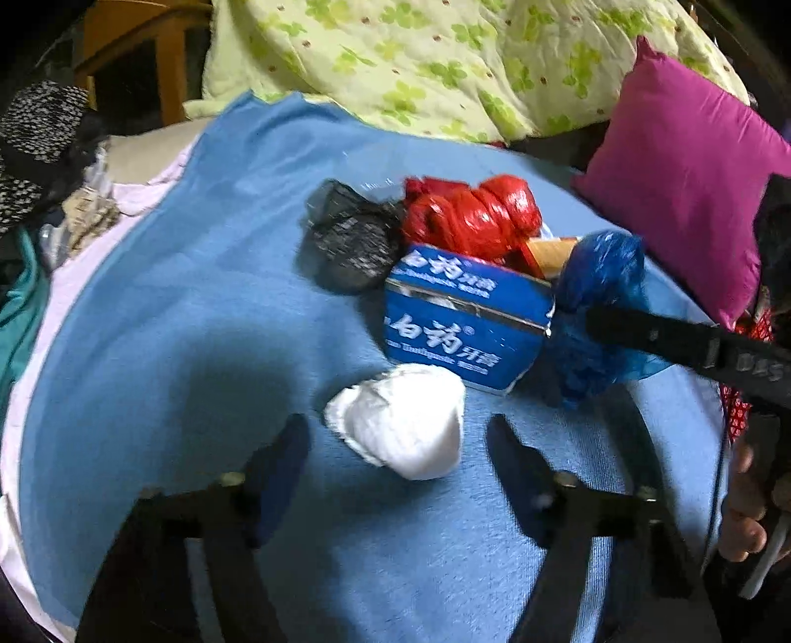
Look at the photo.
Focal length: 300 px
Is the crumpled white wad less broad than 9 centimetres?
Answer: yes
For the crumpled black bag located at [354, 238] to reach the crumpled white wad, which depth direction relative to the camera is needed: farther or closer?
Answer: closer
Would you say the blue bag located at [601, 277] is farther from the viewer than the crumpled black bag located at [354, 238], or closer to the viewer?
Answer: closer
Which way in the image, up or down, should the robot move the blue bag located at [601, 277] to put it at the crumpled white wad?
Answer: down
